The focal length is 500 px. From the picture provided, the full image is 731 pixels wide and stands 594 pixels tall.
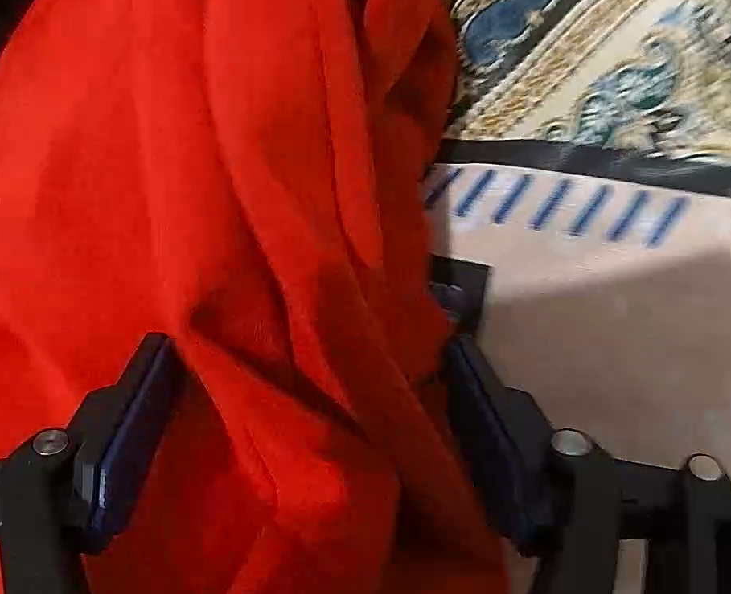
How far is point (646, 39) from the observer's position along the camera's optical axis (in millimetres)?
95

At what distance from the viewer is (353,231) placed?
90 millimetres

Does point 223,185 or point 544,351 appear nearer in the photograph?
point 223,185

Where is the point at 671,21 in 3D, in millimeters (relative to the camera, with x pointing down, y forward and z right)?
(-62, 91, 78)

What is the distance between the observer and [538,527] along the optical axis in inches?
2.67

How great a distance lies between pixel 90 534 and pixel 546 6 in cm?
14.8

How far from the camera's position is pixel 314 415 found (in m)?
0.092

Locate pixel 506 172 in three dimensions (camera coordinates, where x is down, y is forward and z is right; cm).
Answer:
(-3.0, 11.7, 3.5)

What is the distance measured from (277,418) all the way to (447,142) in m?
0.081

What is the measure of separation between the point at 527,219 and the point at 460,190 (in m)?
0.020

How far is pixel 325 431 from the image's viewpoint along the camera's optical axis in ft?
0.300

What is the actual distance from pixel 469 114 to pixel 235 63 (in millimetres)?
65

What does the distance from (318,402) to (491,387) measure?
0.109ft

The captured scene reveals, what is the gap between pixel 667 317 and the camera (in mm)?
96

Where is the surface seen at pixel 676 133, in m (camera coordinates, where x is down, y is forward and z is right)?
(-0.034, 0.094, 0.073)

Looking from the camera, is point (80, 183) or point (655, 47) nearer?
point (655, 47)

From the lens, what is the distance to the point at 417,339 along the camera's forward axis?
0.356 ft

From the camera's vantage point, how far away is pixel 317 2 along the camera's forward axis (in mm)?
83

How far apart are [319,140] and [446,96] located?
5.2cm

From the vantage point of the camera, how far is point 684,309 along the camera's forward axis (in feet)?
0.310

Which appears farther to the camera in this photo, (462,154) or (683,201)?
(462,154)
